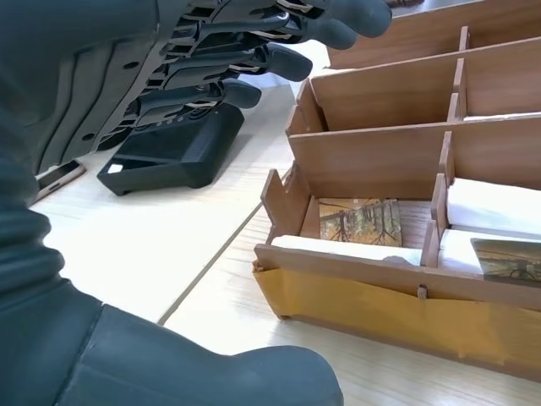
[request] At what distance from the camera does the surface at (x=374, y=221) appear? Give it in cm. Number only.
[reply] 23.1
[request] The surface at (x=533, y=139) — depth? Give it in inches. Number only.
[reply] 6.7
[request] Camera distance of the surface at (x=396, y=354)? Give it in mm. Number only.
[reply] 204
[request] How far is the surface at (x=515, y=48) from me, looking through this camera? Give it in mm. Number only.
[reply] 182
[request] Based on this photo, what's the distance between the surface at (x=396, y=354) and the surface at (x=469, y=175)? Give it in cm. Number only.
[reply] 11.0
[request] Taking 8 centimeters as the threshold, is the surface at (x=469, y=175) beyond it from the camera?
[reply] yes
